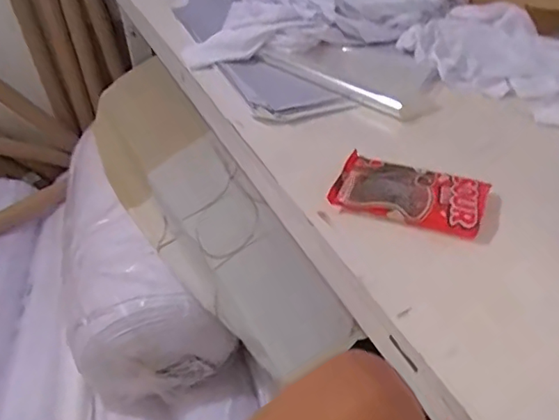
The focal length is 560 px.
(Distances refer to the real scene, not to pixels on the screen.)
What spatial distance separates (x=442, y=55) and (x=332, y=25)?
8.05 inches

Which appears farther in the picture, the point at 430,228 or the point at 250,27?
the point at 250,27

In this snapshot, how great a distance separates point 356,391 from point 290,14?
0.813 metres

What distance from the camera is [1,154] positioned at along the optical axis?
2.090m

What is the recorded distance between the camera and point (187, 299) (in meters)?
1.182

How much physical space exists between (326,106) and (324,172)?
107 millimetres

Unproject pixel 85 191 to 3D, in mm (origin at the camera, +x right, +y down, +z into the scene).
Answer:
(-532, -52, 1524)

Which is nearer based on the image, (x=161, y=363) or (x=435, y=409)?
(x=435, y=409)

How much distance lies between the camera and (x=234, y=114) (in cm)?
107.2

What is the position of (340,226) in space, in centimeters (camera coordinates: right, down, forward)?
(7.4, 2.0, 68.3)

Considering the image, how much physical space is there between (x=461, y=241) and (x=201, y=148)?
0.764m

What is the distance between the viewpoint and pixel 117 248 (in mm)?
1308

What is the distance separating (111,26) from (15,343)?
94.4 centimetres

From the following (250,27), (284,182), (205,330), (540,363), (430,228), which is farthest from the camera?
(205,330)

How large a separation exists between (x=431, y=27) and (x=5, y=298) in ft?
4.422

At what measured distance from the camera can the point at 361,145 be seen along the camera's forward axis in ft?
2.828

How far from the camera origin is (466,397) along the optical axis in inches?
19.43

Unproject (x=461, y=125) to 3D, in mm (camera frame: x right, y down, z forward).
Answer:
(283, -131, 859)

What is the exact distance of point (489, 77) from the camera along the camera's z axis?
2.951 ft

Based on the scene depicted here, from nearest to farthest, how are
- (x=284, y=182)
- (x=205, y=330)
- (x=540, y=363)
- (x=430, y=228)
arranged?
(x=540, y=363)
(x=430, y=228)
(x=284, y=182)
(x=205, y=330)

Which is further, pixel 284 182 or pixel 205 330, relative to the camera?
pixel 205 330

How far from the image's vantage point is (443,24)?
1.014 m

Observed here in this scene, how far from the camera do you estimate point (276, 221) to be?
99.8cm
